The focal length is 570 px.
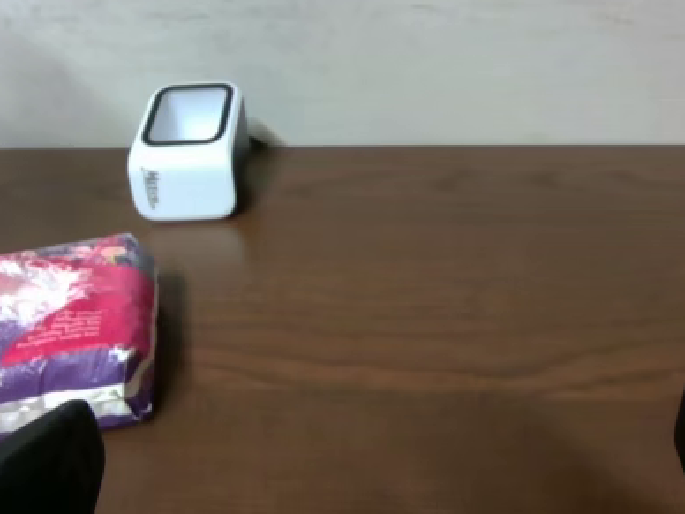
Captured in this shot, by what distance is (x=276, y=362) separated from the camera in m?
0.349

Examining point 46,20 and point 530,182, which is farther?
point 46,20

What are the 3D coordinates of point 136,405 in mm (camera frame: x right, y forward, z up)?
(-104, 301, -75)

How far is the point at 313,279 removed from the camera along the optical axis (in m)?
0.416

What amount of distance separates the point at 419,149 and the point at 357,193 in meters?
0.112

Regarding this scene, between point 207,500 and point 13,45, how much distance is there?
554 mm

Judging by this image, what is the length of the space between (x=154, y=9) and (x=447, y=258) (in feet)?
1.270

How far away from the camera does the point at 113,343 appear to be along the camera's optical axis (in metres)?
0.289

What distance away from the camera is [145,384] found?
305 millimetres

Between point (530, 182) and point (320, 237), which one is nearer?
point (320, 237)

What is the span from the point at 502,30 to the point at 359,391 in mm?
376

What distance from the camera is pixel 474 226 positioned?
0.459 m

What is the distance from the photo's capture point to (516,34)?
20.54 inches

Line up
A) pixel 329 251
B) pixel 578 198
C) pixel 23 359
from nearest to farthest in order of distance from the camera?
pixel 23 359 → pixel 329 251 → pixel 578 198

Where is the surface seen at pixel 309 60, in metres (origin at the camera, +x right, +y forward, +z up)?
(-0.032, 0.570, 0.197)

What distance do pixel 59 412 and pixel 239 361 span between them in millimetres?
268

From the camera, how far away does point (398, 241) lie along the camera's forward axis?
45.0cm

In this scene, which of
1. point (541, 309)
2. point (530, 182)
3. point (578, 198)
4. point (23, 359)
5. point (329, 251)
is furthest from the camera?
point (530, 182)

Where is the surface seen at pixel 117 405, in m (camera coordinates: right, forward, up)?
(-0.111, 0.293, -0.073)

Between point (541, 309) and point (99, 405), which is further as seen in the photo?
point (541, 309)

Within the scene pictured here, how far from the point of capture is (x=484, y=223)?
0.463m

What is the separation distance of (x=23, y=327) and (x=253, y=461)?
13.6 cm

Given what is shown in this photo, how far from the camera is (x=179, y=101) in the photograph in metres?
0.517
